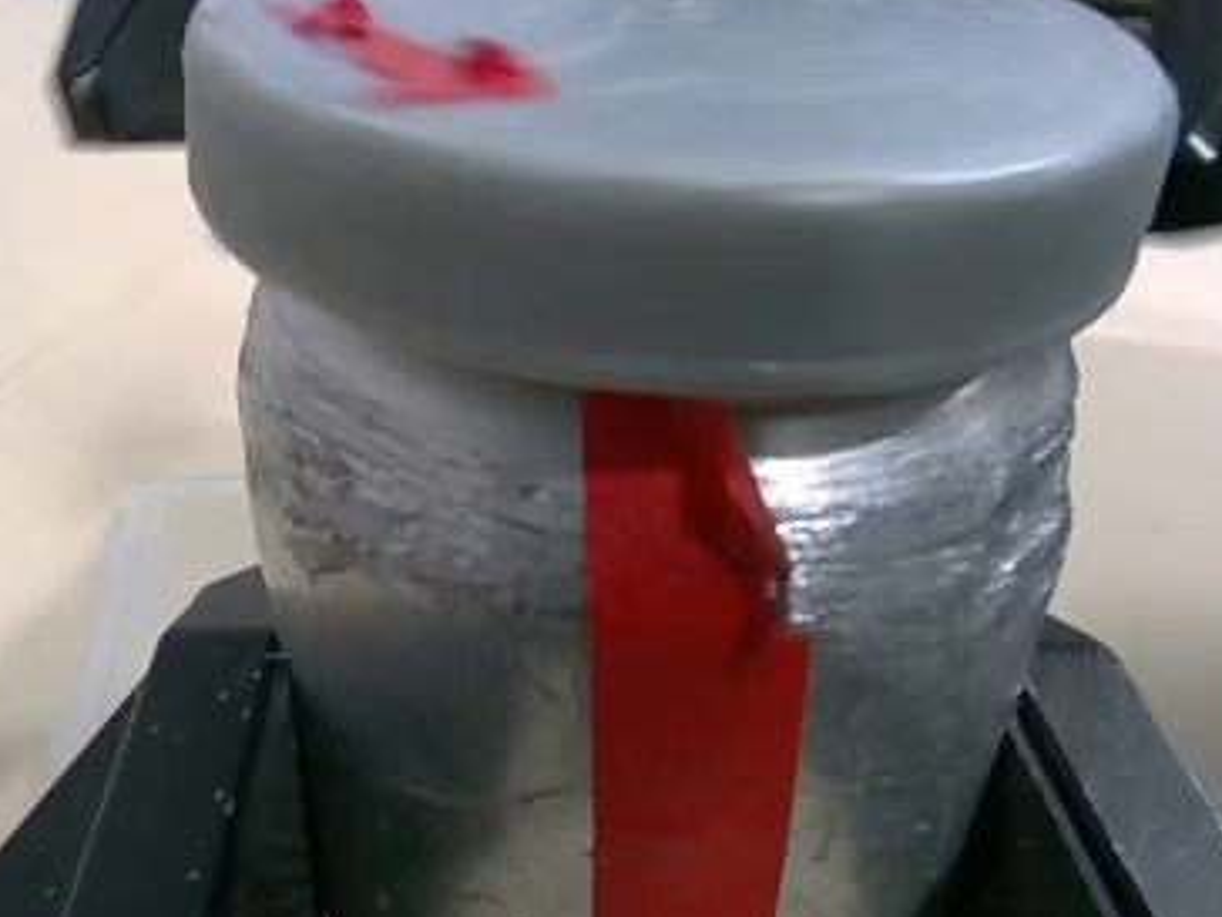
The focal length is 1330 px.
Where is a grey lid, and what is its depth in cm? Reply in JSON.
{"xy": [921, 186], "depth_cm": 5.3}
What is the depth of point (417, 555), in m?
0.061
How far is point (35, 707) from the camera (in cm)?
27.7
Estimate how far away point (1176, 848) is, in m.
0.063
